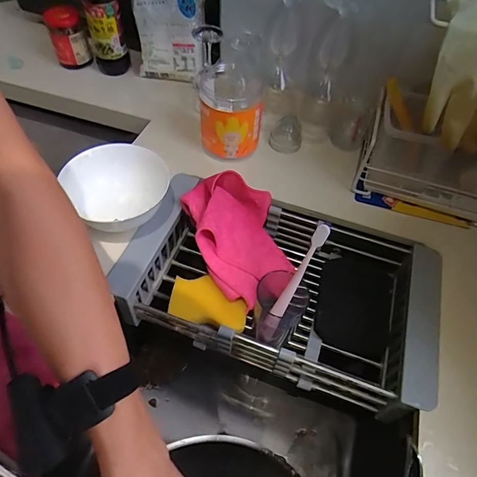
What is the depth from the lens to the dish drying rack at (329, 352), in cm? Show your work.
Edge pixels: (108, 272), (437, 398)
Real span across the view ≈ 50.0 cm
Apparent span = √((437 - 108)² + (398 - 272)²) = 352 px
Focal length ≈ 370 px
Distance = focal length · real span / apparent span = 370 · 50.0 / 352 = 52.6 cm
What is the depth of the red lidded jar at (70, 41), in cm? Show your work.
Edge pixels: (57, 5), (79, 68)
Real span across the view ≈ 13.5 cm
Apparent span = √((79 - 57)² + (68 - 5)²) = 67 px
Distance = focal length · real span / apparent span = 370 · 13.5 / 67 = 74.6 cm
